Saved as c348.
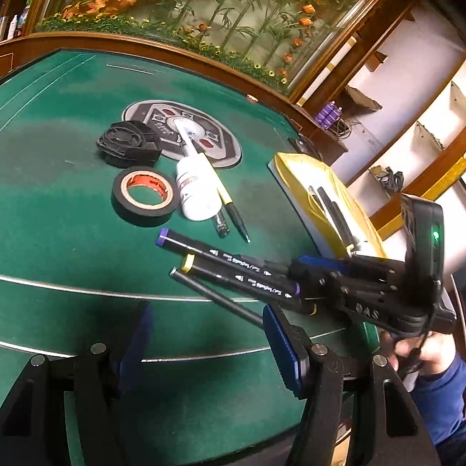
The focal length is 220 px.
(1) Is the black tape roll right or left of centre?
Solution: left
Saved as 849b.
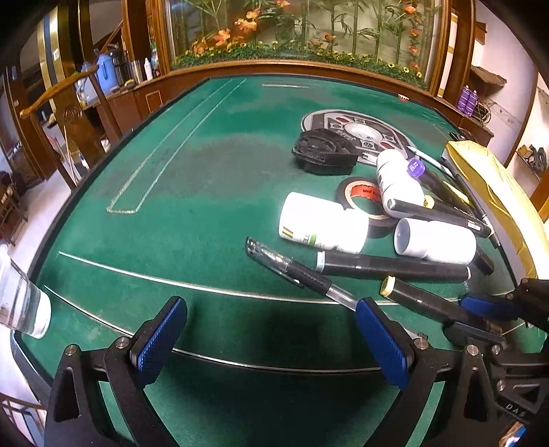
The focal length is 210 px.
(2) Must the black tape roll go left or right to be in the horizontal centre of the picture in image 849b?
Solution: left
